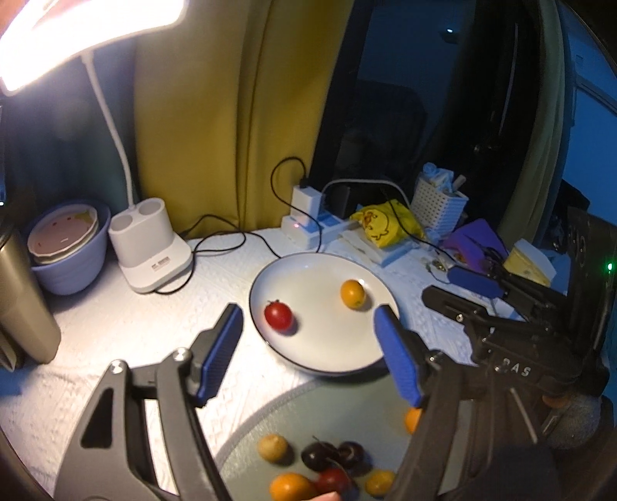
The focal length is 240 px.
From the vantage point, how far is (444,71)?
0.483m

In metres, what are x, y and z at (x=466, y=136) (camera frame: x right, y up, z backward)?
(0.709, 0.502, -0.787)

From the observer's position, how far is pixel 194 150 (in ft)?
0.863

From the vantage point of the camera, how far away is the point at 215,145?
27.0cm

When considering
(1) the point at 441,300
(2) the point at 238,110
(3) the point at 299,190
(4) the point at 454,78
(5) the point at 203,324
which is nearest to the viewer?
(1) the point at 441,300

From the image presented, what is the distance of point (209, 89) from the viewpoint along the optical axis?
0.209 metres

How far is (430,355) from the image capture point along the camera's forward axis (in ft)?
0.235

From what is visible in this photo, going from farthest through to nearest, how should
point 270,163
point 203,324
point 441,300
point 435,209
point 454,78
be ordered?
1. point 454,78
2. point 435,209
3. point 270,163
4. point 203,324
5. point 441,300

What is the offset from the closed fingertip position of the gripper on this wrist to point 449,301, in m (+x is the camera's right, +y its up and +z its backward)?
(0.103, -0.003, -0.014)

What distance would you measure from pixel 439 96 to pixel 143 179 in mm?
798

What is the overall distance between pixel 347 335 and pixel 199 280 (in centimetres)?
20.0

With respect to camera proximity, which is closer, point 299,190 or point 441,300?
point 441,300

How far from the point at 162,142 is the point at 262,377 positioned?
29.9 cm

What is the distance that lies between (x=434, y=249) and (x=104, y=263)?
598 mm

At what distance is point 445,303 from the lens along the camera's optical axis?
5.82 inches

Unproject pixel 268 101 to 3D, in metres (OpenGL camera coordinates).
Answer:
(-0.051, 0.195, -0.267)

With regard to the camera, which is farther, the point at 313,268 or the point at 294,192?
the point at 294,192

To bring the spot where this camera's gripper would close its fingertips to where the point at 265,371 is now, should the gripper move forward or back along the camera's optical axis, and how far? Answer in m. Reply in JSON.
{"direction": "forward", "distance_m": 0.081}

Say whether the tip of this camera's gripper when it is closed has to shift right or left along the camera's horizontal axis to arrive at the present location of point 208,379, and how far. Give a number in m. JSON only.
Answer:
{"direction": "left", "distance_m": 0.033}

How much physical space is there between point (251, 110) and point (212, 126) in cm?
5.9

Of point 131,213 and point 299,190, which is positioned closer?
point 131,213

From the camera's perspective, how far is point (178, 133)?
9.36 inches

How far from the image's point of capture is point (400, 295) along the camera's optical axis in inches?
13.15

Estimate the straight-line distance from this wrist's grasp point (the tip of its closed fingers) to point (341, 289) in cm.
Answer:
16.6

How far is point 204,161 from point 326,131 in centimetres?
23.9

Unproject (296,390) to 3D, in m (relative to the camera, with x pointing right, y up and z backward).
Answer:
(-0.010, -0.136, -0.197)

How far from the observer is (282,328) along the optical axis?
23.7 cm
